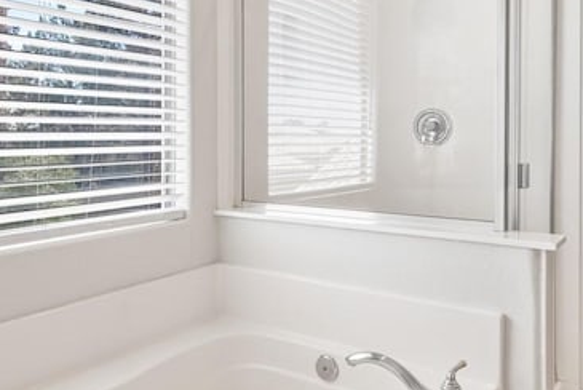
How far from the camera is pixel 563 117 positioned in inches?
103

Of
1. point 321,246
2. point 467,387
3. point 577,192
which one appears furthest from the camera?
point 577,192

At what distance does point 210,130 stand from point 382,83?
2.29ft

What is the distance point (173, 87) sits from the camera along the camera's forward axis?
2171mm

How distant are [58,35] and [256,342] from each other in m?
1.26

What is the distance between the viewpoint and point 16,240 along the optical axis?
1.66 m

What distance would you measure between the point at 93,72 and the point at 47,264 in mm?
635

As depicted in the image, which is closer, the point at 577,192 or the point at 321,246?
the point at 321,246

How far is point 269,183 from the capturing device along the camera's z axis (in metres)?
2.40

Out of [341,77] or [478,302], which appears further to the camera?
[341,77]

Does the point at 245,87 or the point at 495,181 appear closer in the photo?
the point at 495,181

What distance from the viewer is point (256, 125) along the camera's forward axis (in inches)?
95.6

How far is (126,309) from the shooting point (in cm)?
197

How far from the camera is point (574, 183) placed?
263cm

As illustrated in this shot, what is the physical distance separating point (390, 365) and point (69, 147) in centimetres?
114

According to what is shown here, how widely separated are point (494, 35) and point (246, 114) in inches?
38.7

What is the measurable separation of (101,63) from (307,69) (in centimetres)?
88

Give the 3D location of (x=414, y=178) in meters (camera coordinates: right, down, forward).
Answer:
(0.44, -0.07, 2.20)

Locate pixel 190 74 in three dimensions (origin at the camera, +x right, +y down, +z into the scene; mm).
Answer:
(-390, -467, 2208)

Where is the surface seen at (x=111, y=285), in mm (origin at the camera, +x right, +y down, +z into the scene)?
(-609, 303, 1944)

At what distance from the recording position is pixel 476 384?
1.83 m

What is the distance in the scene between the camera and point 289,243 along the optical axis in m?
2.23

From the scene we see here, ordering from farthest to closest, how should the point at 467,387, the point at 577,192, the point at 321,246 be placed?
the point at 577,192, the point at 321,246, the point at 467,387
